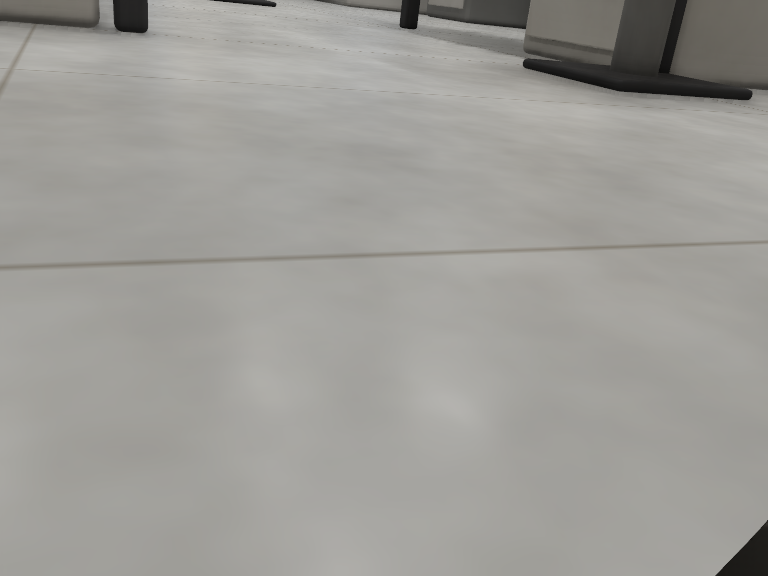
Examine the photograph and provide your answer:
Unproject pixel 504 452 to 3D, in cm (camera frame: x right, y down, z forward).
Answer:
(3.6, 4.9, 21.1)

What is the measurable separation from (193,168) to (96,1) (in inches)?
40.91

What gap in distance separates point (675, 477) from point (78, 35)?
4.105 ft

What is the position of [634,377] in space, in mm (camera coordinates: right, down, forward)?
(93, 33, 265)

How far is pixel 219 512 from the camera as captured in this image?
0.175 m

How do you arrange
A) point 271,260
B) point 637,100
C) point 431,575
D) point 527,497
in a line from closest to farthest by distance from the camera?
point 431,575 → point 527,497 → point 271,260 → point 637,100

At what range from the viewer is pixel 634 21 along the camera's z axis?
1.437 metres

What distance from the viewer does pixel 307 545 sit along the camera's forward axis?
0.168 meters

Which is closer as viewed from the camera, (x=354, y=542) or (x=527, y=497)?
(x=354, y=542)

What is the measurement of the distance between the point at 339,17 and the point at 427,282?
3.063 m

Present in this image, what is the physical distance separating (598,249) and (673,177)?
0.265 meters

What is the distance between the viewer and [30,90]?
2.220ft

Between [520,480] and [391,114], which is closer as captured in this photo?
[520,480]

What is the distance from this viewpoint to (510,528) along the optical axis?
18.1 centimetres

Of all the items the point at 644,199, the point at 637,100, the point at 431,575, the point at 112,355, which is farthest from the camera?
the point at 637,100

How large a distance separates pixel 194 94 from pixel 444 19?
4.387m

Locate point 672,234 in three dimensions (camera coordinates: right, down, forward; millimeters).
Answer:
(183, -34, 453)

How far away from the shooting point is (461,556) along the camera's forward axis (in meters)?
0.170

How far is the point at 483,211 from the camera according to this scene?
1.493 ft

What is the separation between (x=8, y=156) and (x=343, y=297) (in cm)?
28.0

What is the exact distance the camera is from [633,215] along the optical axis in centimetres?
48.7

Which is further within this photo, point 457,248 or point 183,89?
point 183,89

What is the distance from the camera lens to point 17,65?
0.814m
